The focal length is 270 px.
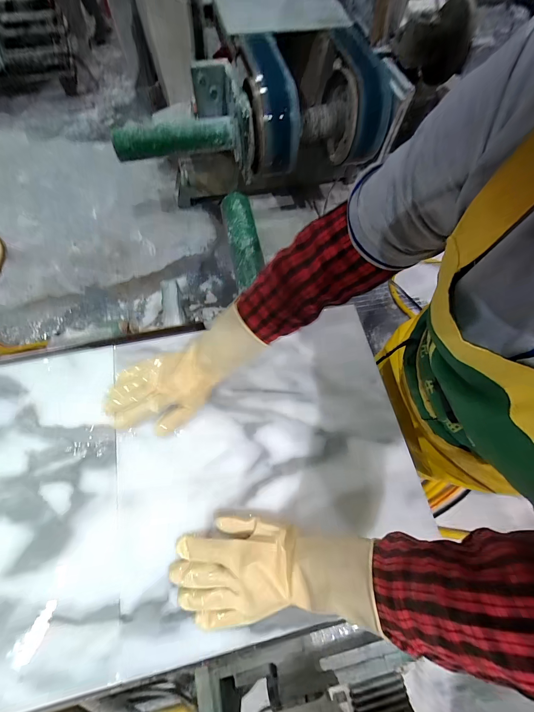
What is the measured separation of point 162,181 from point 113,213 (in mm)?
359

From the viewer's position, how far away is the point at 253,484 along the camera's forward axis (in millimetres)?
411

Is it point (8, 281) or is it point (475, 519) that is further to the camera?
point (8, 281)

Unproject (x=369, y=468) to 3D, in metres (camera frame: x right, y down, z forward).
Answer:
(0.161, 0.177, 0.420)

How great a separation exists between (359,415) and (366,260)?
279 millimetres

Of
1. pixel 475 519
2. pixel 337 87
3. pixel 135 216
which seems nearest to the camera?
pixel 337 87

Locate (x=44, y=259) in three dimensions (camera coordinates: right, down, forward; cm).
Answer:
(-117.9, -51.1, 142.0)

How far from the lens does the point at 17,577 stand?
35.8 cm

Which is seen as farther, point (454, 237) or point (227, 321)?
point (227, 321)

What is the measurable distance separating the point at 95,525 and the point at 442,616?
0.422 m

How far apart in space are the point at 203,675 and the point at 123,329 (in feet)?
2.881

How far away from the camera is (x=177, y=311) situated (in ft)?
1.857

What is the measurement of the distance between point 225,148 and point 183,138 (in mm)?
162

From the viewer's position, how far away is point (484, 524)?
3.380 feet

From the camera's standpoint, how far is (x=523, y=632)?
0.171m

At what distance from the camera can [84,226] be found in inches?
62.59

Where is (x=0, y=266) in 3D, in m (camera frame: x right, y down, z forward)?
(-1.305, -0.441, 1.312)

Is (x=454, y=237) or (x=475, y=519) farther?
(x=475, y=519)

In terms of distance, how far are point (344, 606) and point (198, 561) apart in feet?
0.638

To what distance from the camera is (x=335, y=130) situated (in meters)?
1.029

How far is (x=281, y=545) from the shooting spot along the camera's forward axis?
0.346 m

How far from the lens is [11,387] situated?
444 millimetres

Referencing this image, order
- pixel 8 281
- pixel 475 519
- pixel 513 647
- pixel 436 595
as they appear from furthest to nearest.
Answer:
pixel 8 281 → pixel 475 519 → pixel 436 595 → pixel 513 647
